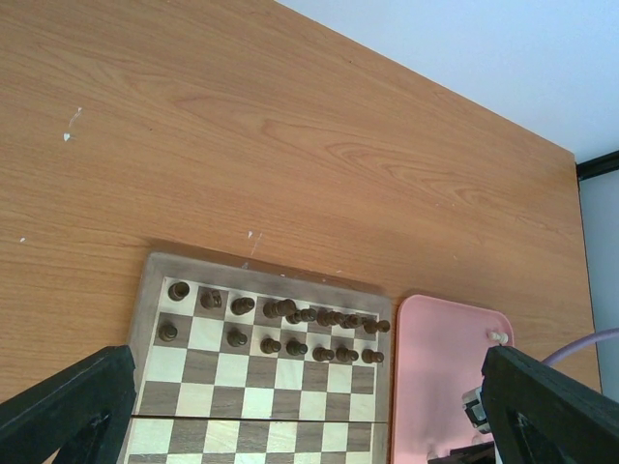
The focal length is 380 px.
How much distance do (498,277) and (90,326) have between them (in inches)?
22.46

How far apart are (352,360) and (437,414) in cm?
18.4

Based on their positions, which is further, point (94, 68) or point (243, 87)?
point (243, 87)

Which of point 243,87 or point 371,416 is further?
point 243,87

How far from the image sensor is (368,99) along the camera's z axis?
562 millimetres

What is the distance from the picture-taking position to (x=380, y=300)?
46.1cm

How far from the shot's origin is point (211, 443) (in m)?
0.34

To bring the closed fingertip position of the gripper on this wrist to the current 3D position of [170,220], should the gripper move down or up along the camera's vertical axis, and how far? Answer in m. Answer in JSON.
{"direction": "up", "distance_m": 0.048}

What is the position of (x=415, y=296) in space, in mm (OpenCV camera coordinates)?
(146, 83, 504)

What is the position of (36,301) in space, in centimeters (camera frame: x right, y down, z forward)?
(-23.4, 5.8, 32.5)

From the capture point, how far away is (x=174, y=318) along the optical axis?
13.84 inches

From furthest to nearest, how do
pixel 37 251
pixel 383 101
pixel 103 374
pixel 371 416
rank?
pixel 383 101 → pixel 371 416 → pixel 37 251 → pixel 103 374

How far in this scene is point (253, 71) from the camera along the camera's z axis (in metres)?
0.48

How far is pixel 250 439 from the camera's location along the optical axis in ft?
1.17

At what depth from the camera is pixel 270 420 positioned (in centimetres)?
37.2

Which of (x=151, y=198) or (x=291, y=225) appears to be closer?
(x=151, y=198)

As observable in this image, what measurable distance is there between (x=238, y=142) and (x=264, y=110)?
61 millimetres

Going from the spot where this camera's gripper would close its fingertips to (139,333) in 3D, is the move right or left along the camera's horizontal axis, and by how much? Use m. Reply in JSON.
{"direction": "left", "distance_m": 0.149}

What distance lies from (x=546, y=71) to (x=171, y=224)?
2.012ft

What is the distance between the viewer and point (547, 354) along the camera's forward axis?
2.036 feet

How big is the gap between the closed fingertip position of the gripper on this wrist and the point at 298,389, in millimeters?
320

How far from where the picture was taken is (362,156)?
0.53 metres

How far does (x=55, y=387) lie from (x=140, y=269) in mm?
321

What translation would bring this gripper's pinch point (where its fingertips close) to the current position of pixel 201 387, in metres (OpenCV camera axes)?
(-0.097, 0.107, 0.253)

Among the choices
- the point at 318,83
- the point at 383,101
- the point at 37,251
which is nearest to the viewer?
the point at 37,251

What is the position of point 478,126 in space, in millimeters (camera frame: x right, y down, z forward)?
(307, -192, 670)
